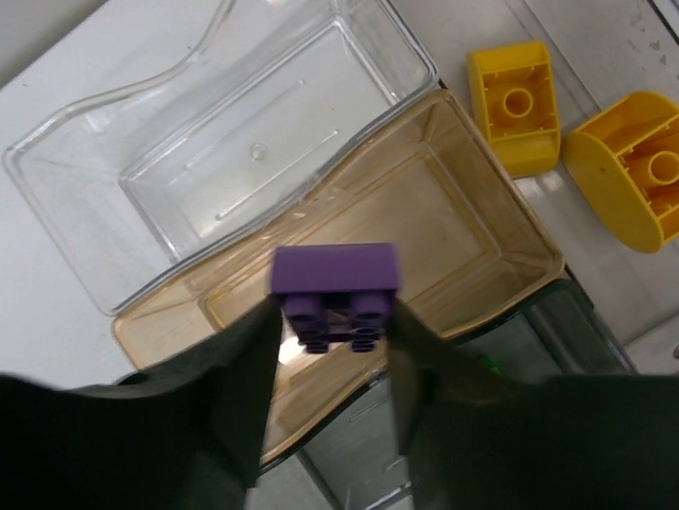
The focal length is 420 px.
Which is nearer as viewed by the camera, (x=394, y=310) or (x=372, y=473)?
(x=394, y=310)

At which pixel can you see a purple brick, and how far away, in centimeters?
(335, 270), 12.5 centimeters

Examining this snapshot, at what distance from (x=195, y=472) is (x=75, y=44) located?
25.3cm

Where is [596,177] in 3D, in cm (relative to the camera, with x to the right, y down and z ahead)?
(10.9, -3.2, 18.1)

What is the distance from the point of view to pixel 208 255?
0.168m

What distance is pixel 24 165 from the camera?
0.172 meters

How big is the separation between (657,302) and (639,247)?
0.045 metres

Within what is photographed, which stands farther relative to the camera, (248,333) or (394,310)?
(394,310)

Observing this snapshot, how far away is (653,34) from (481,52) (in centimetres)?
9.0

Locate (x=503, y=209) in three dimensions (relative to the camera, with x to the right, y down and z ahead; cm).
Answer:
(6.3, -1.7, 17.0)

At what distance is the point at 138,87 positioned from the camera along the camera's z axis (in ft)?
0.744

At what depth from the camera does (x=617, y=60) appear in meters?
0.204

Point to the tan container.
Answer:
[498, 228]

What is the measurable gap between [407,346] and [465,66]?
0.167 m

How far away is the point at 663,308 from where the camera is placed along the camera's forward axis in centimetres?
20.7

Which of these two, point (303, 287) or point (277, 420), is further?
point (277, 420)

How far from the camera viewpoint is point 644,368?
8.21 inches

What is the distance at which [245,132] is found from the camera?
0.729 ft

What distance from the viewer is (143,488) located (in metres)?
0.060
